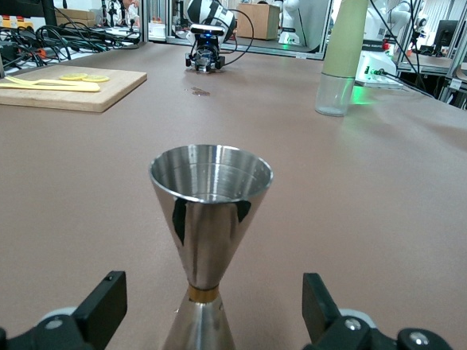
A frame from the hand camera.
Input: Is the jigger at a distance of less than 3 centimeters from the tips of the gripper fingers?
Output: nope
